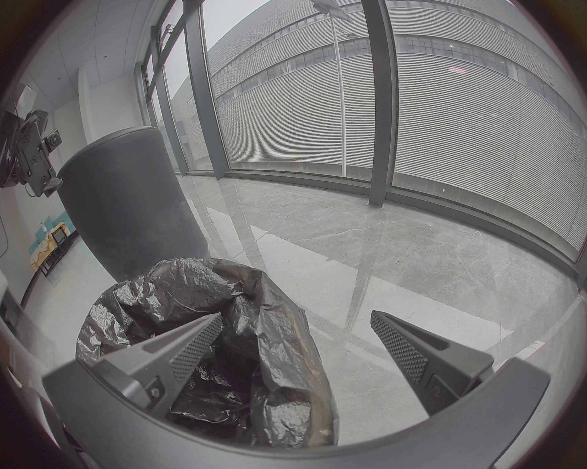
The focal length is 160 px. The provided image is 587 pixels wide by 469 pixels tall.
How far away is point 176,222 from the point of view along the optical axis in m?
0.34

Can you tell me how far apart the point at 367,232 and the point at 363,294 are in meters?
0.24

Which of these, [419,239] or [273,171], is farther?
[273,171]

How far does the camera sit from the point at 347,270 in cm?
39.1

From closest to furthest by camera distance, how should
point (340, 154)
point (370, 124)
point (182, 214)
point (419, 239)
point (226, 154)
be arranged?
point (182, 214)
point (419, 239)
point (370, 124)
point (340, 154)
point (226, 154)

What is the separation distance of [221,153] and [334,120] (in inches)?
43.57

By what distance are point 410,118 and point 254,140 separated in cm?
96.9

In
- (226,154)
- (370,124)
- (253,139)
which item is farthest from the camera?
(226,154)

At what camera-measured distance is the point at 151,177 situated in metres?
0.26

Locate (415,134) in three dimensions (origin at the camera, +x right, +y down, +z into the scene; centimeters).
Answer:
(48.3, -39.9, 46.3)

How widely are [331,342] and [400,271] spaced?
0.810 ft

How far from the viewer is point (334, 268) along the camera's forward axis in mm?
402

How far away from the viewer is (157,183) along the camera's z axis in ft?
0.90

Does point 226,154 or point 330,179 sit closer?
point 330,179

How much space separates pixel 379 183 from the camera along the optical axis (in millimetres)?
570

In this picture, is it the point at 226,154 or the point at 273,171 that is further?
the point at 226,154

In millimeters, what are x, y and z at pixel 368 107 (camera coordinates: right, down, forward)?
(319, -545, 522)

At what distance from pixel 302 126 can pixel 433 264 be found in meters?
0.87

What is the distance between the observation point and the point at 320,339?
27.0 centimetres

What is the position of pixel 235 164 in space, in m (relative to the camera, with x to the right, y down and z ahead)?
(-0.524, -0.645, 1.322)

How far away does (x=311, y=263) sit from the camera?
42.7 centimetres

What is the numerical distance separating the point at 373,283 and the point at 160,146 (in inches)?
23.71

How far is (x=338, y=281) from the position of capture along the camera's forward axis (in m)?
0.37
